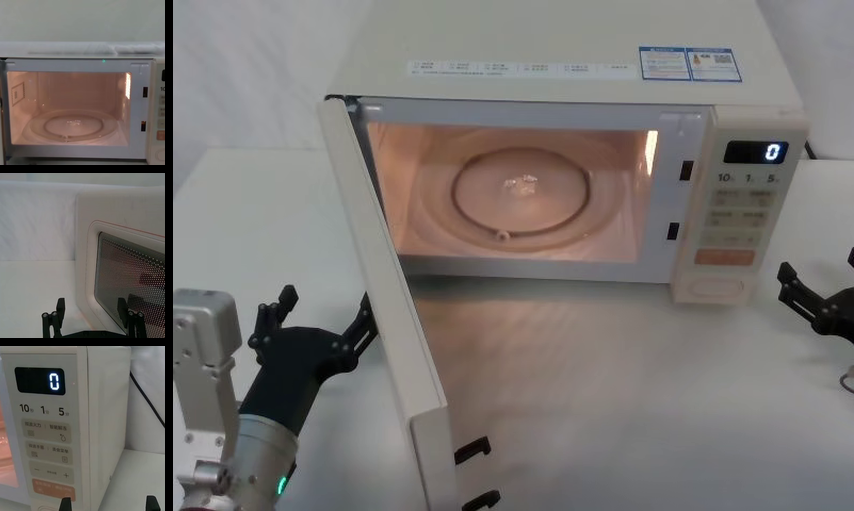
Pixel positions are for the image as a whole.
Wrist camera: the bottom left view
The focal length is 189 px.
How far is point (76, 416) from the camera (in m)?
0.18
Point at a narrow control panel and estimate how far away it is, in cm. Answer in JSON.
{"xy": [45, 434], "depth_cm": 20.1}
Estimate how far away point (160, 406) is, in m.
0.45
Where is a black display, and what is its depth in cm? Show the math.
Pixel: (39, 381)
Edge pixels: (39, 393), (40, 367)
Apparent span = √((40 − 39)² + (393 − 367)²) = 26 px
Real span ≈ 2.4 cm
Depth = focal length × real span / apparent span = 189 × 2.4 / 26 = 17.4 cm
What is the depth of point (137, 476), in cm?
41.3
